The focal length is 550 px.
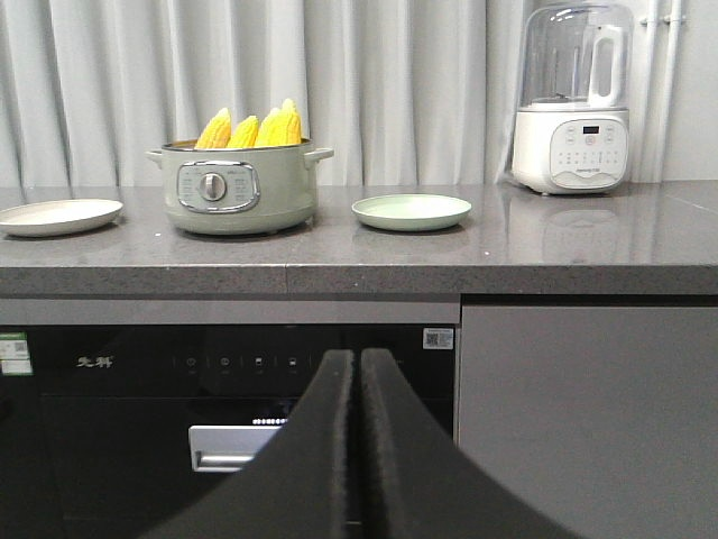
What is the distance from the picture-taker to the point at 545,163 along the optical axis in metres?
1.081

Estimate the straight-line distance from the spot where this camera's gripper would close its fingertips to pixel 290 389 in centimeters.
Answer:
67.8

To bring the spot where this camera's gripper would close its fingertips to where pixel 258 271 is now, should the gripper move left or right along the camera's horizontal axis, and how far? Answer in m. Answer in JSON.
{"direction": "left", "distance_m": 0.128}

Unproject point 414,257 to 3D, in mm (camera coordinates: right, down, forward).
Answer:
(73, 6, 731)

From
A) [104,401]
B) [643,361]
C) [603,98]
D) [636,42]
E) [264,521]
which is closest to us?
[264,521]

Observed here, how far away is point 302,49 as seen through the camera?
1230mm

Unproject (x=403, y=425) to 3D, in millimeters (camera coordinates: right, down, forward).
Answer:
(7, 27, 87)

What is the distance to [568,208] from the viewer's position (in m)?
1.013

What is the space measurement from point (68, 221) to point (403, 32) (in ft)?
2.505

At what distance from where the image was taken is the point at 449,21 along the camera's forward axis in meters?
1.216

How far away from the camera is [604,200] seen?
1074 millimetres

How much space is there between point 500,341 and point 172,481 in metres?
0.514

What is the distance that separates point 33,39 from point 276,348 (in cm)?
100.8

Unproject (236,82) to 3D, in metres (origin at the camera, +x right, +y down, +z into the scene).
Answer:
(-0.272, -0.379, 1.244)

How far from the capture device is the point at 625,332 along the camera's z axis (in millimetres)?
720

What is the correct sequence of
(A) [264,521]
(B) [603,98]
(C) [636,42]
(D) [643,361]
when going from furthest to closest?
(C) [636,42] > (B) [603,98] > (D) [643,361] > (A) [264,521]

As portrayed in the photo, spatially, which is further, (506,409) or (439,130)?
(439,130)

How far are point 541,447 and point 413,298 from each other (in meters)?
0.281

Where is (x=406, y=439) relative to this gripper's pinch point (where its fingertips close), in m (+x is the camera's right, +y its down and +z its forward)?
(0.007, -0.003, -0.038)

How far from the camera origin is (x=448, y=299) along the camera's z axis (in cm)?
71.7

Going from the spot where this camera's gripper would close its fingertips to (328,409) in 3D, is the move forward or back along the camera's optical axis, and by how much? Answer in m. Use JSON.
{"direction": "back", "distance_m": 0.029}

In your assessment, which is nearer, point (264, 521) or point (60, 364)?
point (264, 521)

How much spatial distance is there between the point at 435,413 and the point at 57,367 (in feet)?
1.725

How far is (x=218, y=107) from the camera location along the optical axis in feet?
4.239

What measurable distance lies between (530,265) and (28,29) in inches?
48.04

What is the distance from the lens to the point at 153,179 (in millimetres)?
1343

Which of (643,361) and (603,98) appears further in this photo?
(603,98)
